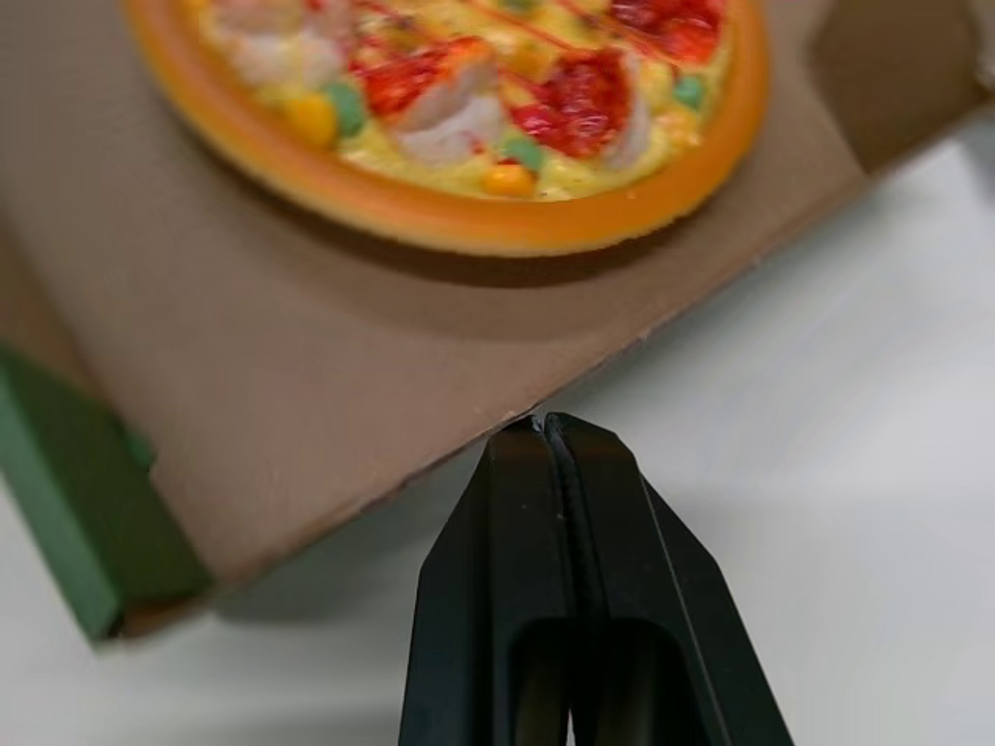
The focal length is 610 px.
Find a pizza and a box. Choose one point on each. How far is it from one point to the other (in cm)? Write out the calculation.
Pizza: at (488, 100), depth ≈ 13.5 cm
Box: at (299, 361), depth ≈ 12.7 cm
Offset in the image plane ≈ 7.0 cm
Depth offset = 13.5 − 12.7 = 0.8 cm
Total distance = √(offset in the image plane² + depth offset²) = √(7.0² + 0.8²) = 7.0 cm
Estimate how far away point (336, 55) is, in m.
0.13
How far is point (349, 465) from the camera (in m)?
0.12
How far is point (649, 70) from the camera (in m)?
0.15
